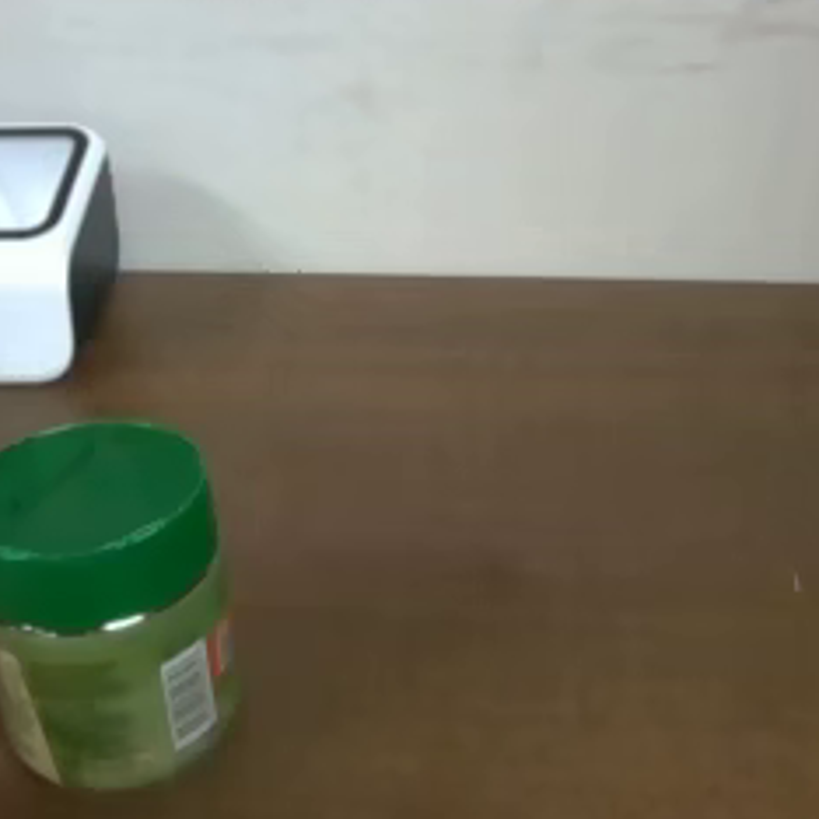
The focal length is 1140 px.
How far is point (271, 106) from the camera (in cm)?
59.4
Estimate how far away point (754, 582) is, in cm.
39.3
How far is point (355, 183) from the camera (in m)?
0.611
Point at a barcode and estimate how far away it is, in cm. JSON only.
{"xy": [187, 673], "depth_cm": 30.4}
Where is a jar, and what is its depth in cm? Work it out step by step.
Position in the image: (85, 509)
Edge pixels: (69, 429), (128, 785)
Apparent size = √((128 − 69)² + (785 − 429)²) = 361 px
Physical size ≈ 9.9 cm
Distance from the camera = focal length × physical size ÷ apparent size = 1140 × 9.9 ÷ 361 = 31.3 cm
